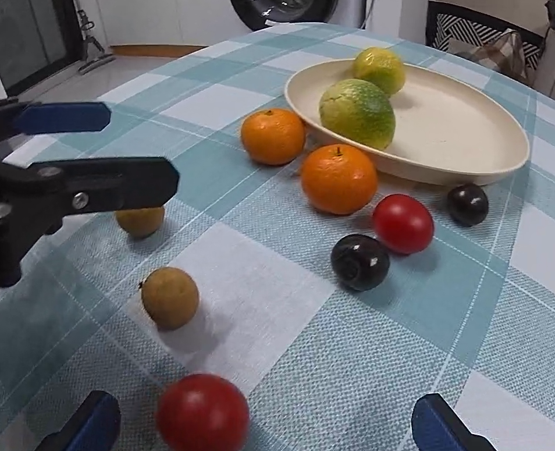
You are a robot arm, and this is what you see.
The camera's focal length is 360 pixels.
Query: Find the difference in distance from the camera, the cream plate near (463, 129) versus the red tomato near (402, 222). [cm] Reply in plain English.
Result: With the red tomato near (402, 222) set to zero depth, the cream plate near (463, 129) sits at 11.2 cm.
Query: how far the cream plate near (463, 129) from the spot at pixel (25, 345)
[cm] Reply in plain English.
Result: The real-world distance between the cream plate near (463, 129) and the spot at pixel (25, 345) is approximately 35.2 cm.
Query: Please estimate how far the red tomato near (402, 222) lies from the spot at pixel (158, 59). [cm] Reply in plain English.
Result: A straight line from the red tomato near (402, 222) to the spot at pixel (158, 59) would be 217.9 cm long.
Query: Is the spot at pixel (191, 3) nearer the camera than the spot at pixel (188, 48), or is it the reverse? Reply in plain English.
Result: Measured from the camera, the closer of the spot at pixel (191, 3) and the spot at pixel (188, 48) is the spot at pixel (191, 3).
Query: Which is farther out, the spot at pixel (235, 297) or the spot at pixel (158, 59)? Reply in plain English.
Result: Between the spot at pixel (235, 297) and the spot at pixel (158, 59), the object deeper in the scene is the spot at pixel (158, 59).
